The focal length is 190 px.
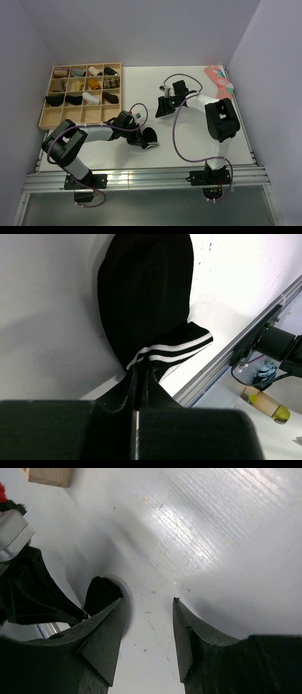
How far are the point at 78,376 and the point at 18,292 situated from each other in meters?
0.06

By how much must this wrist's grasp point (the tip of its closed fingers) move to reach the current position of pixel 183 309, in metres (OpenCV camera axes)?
(0.034, -0.051, 0.008)

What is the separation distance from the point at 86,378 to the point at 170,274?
3.67 inches

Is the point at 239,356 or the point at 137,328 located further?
the point at 239,356

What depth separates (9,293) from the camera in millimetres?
76

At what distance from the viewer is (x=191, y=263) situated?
5.23 inches

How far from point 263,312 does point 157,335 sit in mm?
338

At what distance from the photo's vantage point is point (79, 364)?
0.12 metres

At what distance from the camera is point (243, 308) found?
28.5 cm

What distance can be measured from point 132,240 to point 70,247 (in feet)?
0.10

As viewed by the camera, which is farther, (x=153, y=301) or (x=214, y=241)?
(x=214, y=241)

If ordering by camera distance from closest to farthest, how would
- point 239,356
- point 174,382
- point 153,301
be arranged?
point 153,301
point 174,382
point 239,356

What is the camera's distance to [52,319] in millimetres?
94

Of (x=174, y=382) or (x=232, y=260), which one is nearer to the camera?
(x=232, y=260)

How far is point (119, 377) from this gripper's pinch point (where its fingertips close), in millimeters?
22

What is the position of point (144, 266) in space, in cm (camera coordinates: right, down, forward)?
(-0.4, -4.7, 10.7)

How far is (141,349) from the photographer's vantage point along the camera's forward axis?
5.68 inches

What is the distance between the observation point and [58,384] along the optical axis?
116 millimetres

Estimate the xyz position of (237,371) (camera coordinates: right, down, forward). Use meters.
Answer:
(0.220, 0.058, 0.462)

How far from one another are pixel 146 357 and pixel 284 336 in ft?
1.16

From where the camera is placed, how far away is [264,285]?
300mm

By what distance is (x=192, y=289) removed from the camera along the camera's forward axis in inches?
6.50

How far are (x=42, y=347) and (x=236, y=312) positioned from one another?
0.843 feet

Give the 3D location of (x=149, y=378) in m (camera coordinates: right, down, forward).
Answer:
(-0.001, 0.018, 0.111)

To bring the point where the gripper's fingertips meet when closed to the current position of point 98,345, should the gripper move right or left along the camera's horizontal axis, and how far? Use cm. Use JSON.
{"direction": "left", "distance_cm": 2.8}

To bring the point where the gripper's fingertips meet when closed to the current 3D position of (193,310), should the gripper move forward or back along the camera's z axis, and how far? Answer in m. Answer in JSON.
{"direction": "forward", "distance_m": 0.034}

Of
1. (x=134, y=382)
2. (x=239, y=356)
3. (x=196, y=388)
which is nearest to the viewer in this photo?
(x=134, y=382)
